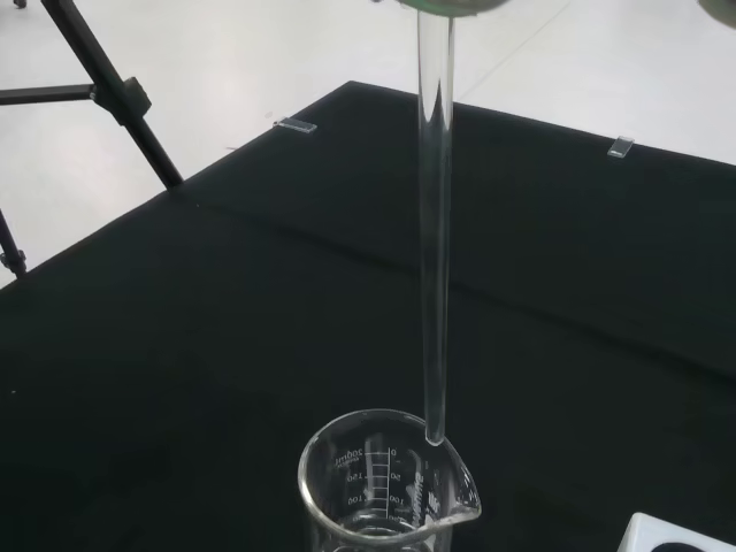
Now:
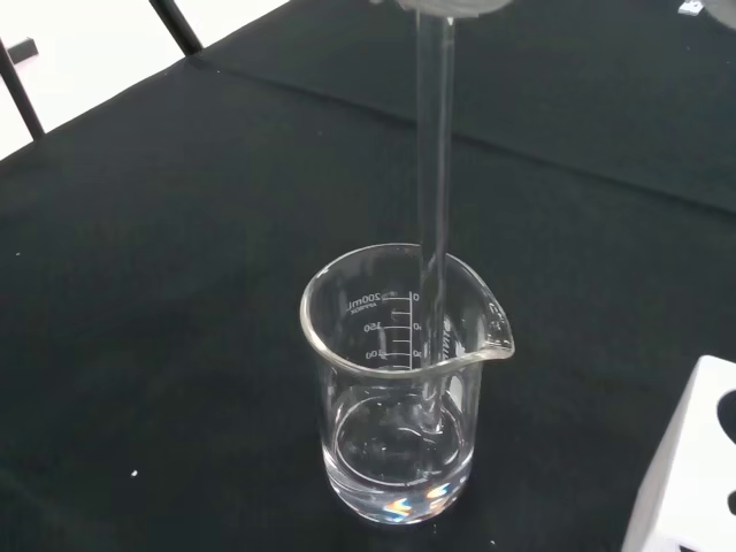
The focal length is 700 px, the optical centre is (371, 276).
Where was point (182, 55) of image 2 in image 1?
[163, 188]
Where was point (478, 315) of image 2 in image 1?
[450, 478]
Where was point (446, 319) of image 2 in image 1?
[420, 473]
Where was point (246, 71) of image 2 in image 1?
[227, 204]
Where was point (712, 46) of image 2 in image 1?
[642, 189]
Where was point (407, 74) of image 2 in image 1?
[374, 210]
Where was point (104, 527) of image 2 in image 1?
out of view
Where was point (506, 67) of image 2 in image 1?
[462, 205]
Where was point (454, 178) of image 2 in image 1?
[419, 314]
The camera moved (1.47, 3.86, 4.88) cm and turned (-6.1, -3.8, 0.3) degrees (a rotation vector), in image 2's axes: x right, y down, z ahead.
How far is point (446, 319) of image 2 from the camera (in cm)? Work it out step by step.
Match in image 1: (420, 473)
Lens distortion: small
Without the rotation = (420, 473) rotated by (6.1, 3.8, -0.3) degrees = (466, 395)
Shift in y = 395 - 319 = 76 px
Pixels from centre = 395 - 276 = 119 px
Depth = (focal length × move down - pixels from centre × move ahead) / shift = (700 × 3.86 - 119 × 4.88) / 76 = (2702 - 580.72) / 76 = 2121.28 / 76 = 27.9 cm
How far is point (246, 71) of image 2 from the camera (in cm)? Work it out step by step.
Match in image 1: (227, 204)
Lens distortion: small
Without the rotation = (227, 204) rotated by (6.1, 3.8, -0.3) degrees = (272, 129)
Shift in y = 129 - 71 = 58 px
Pixels from centre = 129 - 276 = -147 px
Depth = (focal length × move down - pixels from centre × move ahead) / shift = (700 × 3.86 - (-147) × 4.88) / 58 = (2702 - (-717.36)) / 58 = 3419.36 / 58 = 59.0 cm
